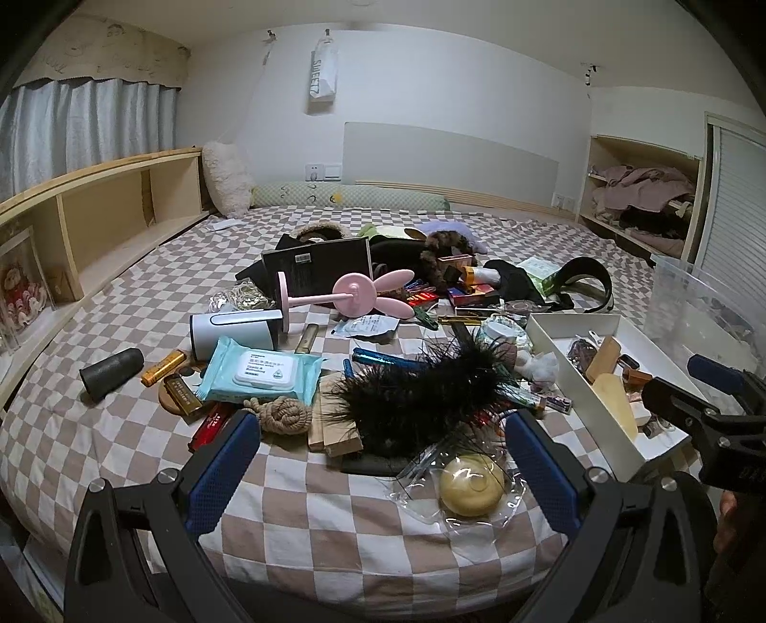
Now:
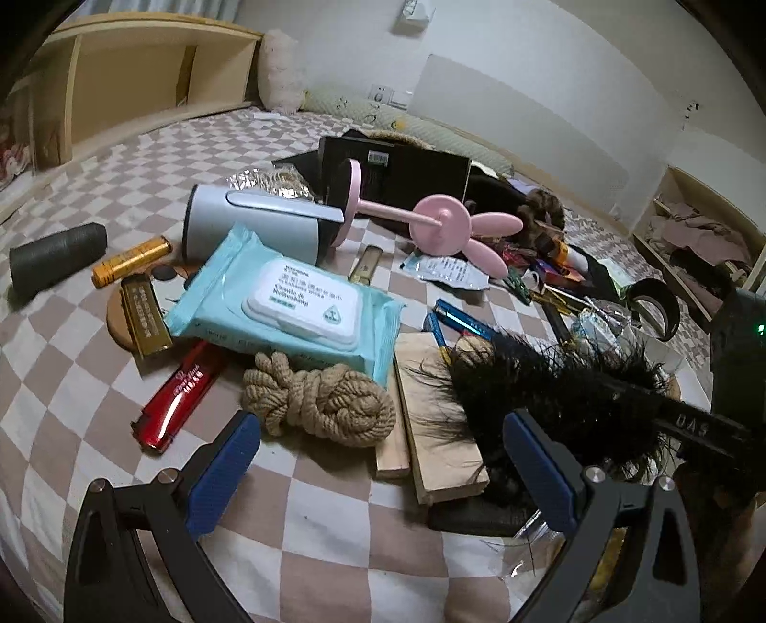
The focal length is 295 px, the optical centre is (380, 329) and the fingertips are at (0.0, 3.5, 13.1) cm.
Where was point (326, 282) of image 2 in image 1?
[275, 358]
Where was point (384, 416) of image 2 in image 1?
[302, 415]
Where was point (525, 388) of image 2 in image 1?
[390, 388]
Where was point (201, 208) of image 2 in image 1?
[198, 331]
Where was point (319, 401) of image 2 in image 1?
[273, 414]
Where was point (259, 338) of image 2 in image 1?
[243, 393]
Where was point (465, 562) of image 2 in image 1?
[363, 489]
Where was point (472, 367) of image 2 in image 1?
[355, 384]
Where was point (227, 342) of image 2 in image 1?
[229, 398]
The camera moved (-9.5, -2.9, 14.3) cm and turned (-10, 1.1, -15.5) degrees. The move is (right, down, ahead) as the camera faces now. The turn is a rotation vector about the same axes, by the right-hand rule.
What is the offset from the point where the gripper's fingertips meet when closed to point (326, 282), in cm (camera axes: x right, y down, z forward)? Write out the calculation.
In image 1: (275, 358)
Lens distortion: too large to triangulate
Estimated depth ≈ 19.2 cm
Right of the camera = (x − centre x) × depth / focal length = (326 − 380) × 19.2 / 295 = -3.5 cm
Down from the camera = (y − centre y) × depth / focal length = (282 − 329) × 19.2 / 295 = -3.1 cm
Offset = (right, down, depth) − fingertips = (-3.5, -3.1, 19.2) − (0.0, 3.5, 13.1) = (-3.5, -6.6, 6.1) cm
If I closed now, would that point be between the fingertips? no
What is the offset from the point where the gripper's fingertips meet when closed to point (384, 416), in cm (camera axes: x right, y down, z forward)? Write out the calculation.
In image 1: (302, 415)
Lens distortion: too large to triangulate
Estimated depth ≈ 13.3 cm
Right of the camera ≈ 0.2 cm
Down from the camera ≈ 4.1 cm
Offset = (right, down, depth) − fingertips = (0.2, 4.1, 13.3) − (0.0, 3.5, 13.1) = (0.2, 0.6, 0.2) cm
If I closed now, would that point be between the fingertips? yes
